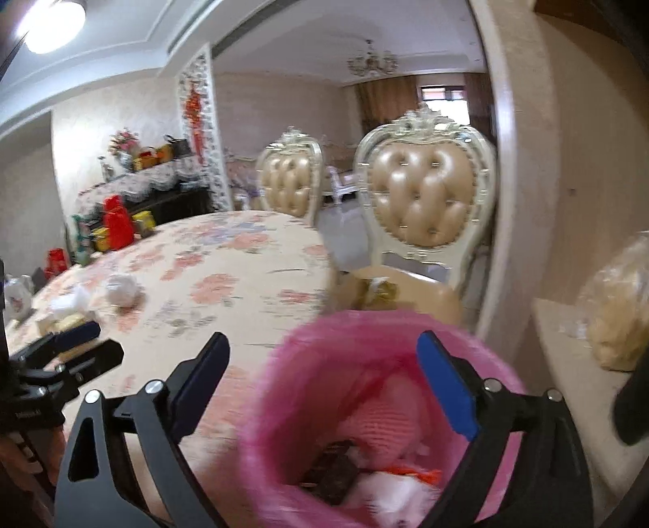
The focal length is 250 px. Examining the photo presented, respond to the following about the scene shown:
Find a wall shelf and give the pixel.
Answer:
[568,365]

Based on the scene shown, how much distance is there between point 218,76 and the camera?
2.638 metres

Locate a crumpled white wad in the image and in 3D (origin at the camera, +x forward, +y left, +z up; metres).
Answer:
(121, 288), at (0.364, 0.391, -0.040)

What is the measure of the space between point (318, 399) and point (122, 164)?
10.279 feet

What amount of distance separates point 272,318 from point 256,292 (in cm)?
8.1

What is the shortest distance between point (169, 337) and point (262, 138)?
12.994ft

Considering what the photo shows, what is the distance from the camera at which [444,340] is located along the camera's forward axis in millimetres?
229

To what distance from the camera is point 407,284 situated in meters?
0.796

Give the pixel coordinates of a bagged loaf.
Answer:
(620,316)

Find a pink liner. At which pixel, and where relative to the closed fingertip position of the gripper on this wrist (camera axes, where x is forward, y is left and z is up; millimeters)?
(284, 365), offset (72, 35, -47)

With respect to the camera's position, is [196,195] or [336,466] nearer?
[336,466]

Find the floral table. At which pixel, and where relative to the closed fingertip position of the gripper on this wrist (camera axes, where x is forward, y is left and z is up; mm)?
[227, 260], offset (394, 215, 53)

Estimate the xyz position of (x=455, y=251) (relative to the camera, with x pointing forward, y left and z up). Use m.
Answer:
(0.770, -0.448, 0.054)

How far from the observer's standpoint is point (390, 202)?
2.871ft

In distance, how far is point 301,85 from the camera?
3.816 metres

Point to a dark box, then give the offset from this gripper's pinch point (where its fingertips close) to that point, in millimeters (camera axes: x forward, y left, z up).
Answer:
(332, 473), offset (56, -7, -167)

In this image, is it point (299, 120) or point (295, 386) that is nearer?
point (295, 386)

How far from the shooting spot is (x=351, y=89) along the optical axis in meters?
4.715

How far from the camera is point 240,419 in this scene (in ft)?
0.598

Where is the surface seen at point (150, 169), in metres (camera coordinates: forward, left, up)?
(2.122, 1.926, 1.084)

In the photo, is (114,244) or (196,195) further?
(196,195)

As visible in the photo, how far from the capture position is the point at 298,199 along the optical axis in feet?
4.274

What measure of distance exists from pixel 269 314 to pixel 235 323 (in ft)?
0.157
